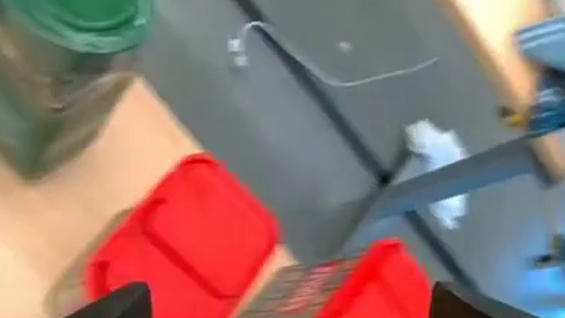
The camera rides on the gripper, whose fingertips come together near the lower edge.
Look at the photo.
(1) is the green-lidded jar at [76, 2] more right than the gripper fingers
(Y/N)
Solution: N.
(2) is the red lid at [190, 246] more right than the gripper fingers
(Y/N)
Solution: N.
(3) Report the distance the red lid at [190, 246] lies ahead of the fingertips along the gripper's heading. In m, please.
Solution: 0.049 m.
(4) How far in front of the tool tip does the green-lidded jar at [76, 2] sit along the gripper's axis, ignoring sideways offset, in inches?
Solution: 1.8 in.
